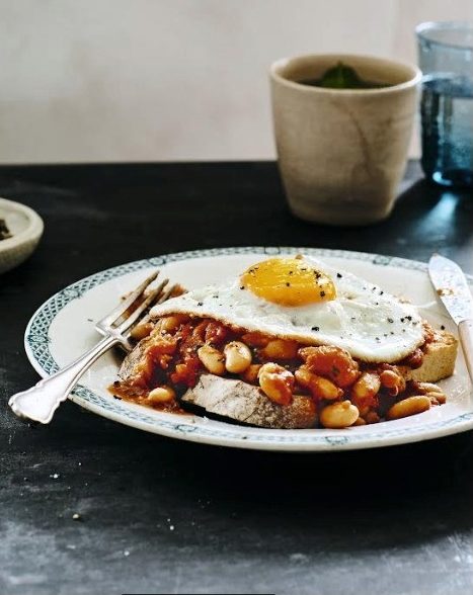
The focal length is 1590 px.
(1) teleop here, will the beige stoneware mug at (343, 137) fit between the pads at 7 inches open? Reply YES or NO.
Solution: YES.
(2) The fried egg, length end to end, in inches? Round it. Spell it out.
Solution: Five inches.
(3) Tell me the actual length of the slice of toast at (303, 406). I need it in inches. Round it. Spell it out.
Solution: Five inches.
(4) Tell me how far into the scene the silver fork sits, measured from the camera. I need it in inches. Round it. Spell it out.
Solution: Thirty inches.
